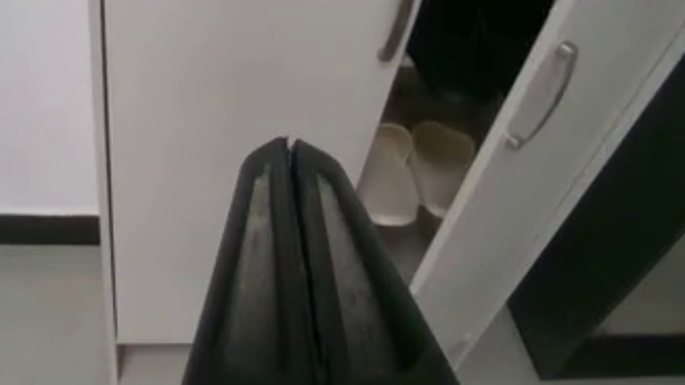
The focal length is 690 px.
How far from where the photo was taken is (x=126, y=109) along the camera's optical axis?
1.722ft

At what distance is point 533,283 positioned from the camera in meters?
1.086

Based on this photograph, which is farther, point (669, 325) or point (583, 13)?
point (669, 325)

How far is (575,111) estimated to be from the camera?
574 mm

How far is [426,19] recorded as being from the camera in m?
0.659

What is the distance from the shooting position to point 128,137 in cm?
54.6

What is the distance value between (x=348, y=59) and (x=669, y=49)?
271mm

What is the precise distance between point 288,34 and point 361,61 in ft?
0.214

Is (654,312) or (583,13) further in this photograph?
(654,312)

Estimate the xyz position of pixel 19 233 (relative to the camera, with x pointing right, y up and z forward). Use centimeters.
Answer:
(-48.8, -6.2, 98.5)

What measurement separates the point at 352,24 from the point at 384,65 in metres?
0.049

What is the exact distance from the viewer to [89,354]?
36.38 inches

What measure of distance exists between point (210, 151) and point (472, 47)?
25.9 cm

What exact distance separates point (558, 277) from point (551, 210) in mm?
339

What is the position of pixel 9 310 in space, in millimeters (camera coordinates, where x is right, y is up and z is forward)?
(-478, -171, 933)

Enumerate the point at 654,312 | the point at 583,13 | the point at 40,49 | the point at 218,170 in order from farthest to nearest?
the point at 654,312
the point at 40,49
the point at 218,170
the point at 583,13

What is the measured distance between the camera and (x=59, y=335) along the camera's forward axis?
930 millimetres

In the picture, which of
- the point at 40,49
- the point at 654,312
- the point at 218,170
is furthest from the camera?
the point at 654,312

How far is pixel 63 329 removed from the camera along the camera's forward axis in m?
0.939

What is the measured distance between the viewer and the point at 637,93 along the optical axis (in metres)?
0.641

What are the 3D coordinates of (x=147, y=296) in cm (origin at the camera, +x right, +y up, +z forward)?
(-21.0, -11.2, 72.3)

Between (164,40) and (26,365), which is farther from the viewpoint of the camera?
(26,365)

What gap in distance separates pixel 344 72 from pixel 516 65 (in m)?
0.189
